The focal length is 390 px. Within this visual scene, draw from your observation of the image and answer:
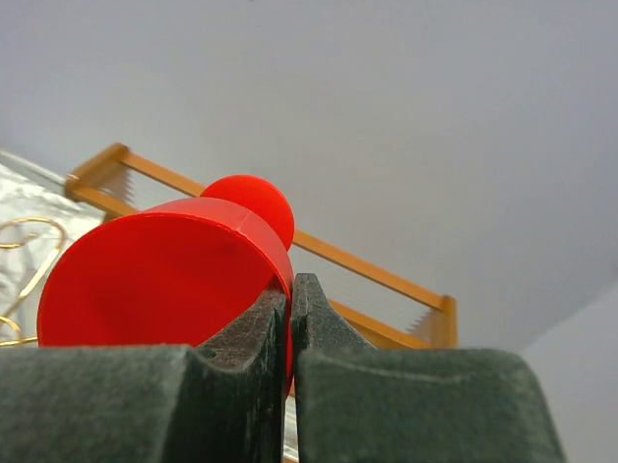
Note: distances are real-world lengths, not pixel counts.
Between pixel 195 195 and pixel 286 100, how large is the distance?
19.3cm

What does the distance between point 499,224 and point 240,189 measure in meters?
0.44

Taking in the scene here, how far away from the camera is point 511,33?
0.43 m

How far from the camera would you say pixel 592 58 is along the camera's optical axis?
16.62 inches

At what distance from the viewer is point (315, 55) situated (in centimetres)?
51.5

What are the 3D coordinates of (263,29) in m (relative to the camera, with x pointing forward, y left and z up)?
(0.516, 0.061, 0.270)

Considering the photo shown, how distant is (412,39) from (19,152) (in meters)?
0.84

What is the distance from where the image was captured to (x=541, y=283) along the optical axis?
600 mm

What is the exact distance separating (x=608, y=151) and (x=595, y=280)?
0.672ft

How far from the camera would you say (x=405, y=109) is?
1.698 feet

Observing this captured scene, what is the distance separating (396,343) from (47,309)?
0.39 metres

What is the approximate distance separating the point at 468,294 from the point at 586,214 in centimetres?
21.9

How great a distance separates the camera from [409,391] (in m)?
0.03

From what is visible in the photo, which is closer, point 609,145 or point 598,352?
point 609,145

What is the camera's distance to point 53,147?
2.592 feet

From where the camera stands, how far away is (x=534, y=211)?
0.54 metres

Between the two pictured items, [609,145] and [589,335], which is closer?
[609,145]

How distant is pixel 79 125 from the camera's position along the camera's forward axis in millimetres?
729

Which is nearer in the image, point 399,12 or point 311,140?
point 399,12

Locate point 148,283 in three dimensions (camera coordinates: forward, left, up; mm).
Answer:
(156, 65, -21)

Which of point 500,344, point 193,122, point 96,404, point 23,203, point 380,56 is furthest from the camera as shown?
point 23,203

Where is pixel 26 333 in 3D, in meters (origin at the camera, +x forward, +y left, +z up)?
(0.595, 0.438, -0.158)

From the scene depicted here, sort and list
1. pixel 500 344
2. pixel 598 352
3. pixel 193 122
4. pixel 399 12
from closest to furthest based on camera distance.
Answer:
pixel 399 12
pixel 598 352
pixel 193 122
pixel 500 344
